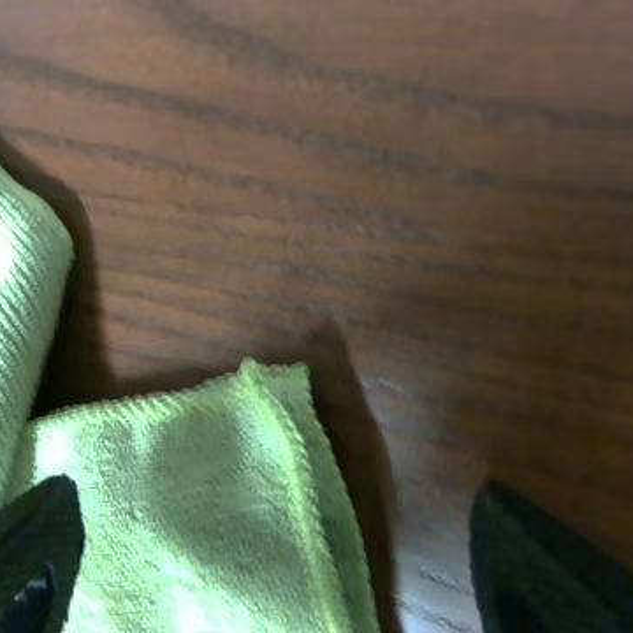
<question>Check the wrist cam and decide if the hand goes up or down to aim at the green cloth at <225, 545>. Use a full sentence.</question>
<answer>Aiming the end effector at the green cloth at <225, 545> requires, in the camera image, a move down.</answer>
<question>how far do the fingers have to go forward to get to the green cloth at <225, 545>
Use m. Use a full sentence.</question>
<answer>Looking down the gripper's axis, the fingertips are behind the green cloth at <225, 545> by 0.008 metres.</answer>
<question>what sideways move puts the gripper in line with the green cloth at <225, 545>? Use m. Use a full sentence.</question>
<answer>To be in line with the green cloth at <225, 545>, the fingertips should slide 0.009 metres left.</answer>
